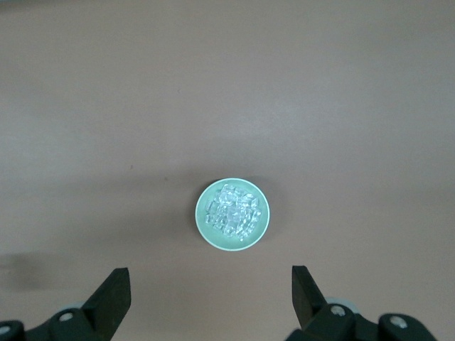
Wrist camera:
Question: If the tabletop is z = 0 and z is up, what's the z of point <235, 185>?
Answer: About 0.8in

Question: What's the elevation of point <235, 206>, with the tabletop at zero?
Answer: About 1.0in

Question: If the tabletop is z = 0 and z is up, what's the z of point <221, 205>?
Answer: About 1.1in

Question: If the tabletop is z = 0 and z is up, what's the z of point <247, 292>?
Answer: About 0.0in

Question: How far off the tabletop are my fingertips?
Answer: About 15.1in

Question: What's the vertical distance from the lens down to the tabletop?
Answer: About 21.3in

